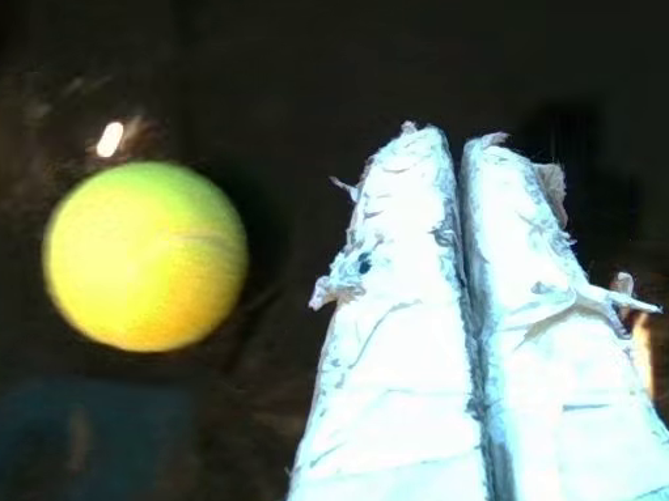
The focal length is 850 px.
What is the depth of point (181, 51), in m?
0.328
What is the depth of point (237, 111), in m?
0.325
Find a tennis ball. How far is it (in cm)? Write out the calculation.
Location: (143, 250)
Endpoints: (43, 257), (246, 257)
Span in pixels = 246 - 43 = 203 px
Physical span ≈ 6.9 cm
Distance = focal length · physical span / span in pixels = 850 · 6.9 / 203 = 28.9 cm
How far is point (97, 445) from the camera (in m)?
0.350
